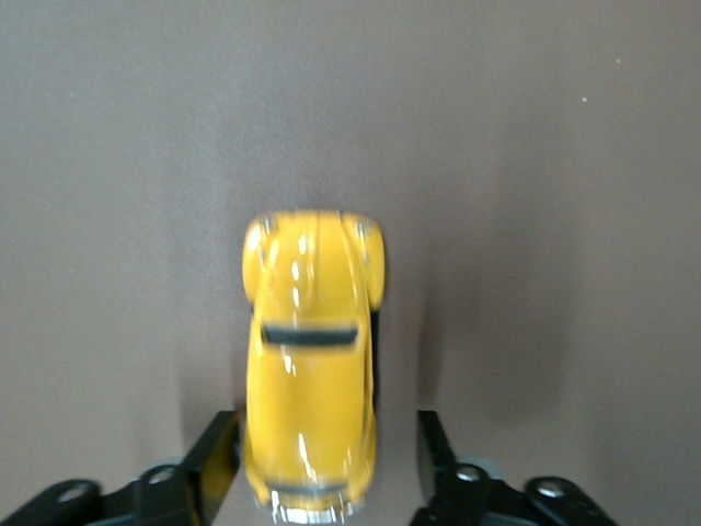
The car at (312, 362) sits 2.0 inches from the gripper's fingertips.
